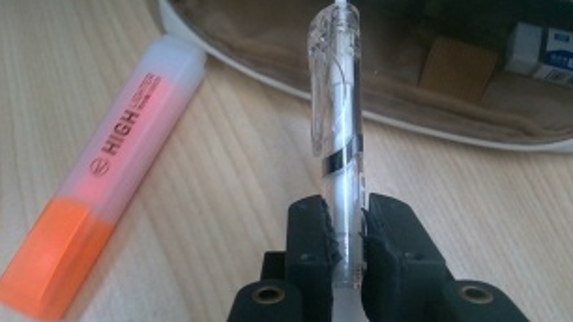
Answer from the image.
Before I go further, how long is the highlighter? Answer: About 11.5 centimeters, I think.
How broad is the highlighter? Answer: The highlighter: about 2.2 centimeters.
